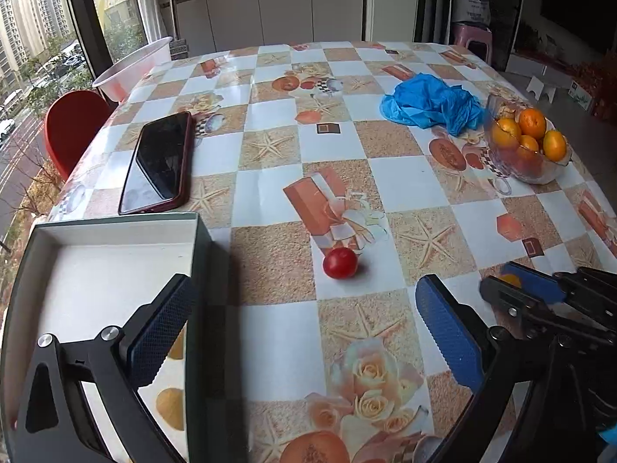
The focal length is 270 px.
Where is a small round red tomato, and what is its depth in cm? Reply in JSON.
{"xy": [340, 261], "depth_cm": 17.0}
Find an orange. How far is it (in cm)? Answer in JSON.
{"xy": [531, 122], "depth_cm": 22.1}
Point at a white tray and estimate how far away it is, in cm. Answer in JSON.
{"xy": [84, 277], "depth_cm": 17.4}
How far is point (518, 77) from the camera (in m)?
1.64
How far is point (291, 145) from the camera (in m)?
0.28
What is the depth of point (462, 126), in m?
0.28
